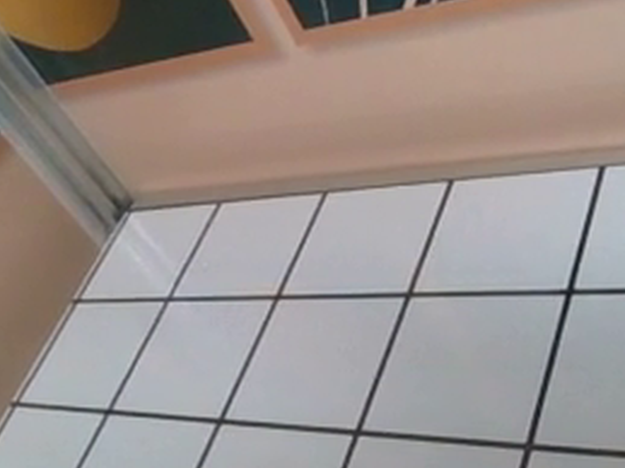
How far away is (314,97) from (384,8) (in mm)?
101

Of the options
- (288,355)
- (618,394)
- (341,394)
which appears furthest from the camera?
(288,355)

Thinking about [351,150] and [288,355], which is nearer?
[288,355]

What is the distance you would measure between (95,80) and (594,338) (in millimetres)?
452

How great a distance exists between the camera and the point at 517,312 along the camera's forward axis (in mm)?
545

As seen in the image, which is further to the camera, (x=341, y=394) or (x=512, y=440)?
(x=341, y=394)

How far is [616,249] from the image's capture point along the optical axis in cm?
54.5

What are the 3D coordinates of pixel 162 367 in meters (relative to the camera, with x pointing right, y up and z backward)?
(-0.104, -0.093, -0.652)

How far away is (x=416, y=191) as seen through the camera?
659 millimetres

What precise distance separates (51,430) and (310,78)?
309 mm

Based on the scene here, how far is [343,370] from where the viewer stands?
1.880 feet

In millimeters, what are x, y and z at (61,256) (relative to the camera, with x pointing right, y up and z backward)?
(-224, -21, -839)

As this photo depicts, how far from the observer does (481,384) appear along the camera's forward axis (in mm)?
520

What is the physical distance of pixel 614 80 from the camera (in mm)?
589

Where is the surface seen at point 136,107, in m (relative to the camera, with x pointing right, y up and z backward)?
(-0.143, 0.101, -0.774)

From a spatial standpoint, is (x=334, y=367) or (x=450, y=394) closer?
(x=450, y=394)

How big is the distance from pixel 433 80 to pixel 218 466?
0.940 ft

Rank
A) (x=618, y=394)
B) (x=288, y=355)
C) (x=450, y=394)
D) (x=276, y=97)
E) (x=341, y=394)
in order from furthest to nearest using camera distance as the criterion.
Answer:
(x=276, y=97) > (x=288, y=355) > (x=341, y=394) > (x=450, y=394) > (x=618, y=394)

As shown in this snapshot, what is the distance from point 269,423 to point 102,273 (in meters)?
0.260

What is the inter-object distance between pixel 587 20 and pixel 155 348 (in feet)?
1.155

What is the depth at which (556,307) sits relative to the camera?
1.756 feet

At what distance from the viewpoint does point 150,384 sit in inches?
25.39

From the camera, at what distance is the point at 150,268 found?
744 millimetres
